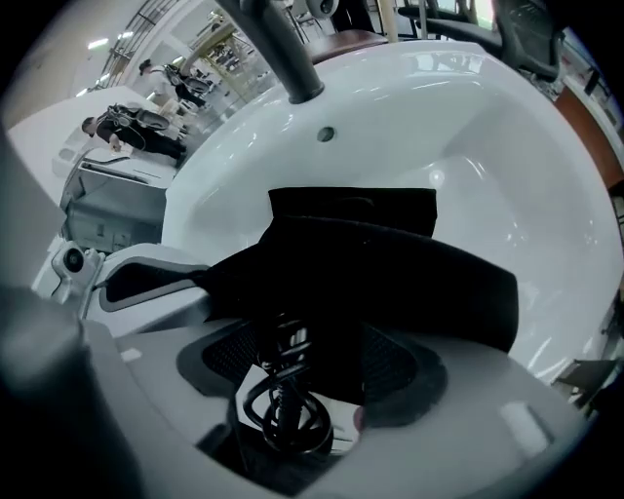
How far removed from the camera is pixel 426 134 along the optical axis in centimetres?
13.0

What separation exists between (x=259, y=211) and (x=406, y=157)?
0.752 feet

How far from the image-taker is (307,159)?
0.526ft

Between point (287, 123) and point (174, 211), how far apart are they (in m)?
0.26

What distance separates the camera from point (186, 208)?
0.659 feet

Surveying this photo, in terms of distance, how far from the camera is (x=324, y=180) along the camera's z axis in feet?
0.63

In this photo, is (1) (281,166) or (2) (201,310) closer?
(2) (201,310)

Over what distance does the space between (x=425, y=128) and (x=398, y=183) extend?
0.283ft

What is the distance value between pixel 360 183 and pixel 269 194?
133 millimetres

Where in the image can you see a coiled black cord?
[283, 409]

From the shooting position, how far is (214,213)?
0.20 m

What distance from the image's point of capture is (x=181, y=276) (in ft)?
0.27

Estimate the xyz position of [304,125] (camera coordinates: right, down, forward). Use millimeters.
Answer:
(-4, -129, 130)

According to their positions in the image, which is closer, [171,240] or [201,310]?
[201,310]

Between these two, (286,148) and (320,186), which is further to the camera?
(320,186)

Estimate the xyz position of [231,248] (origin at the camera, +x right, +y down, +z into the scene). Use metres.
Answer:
(-0.141, 0.002, 0.251)

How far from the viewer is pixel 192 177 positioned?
0.20 meters

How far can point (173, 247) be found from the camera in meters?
0.21
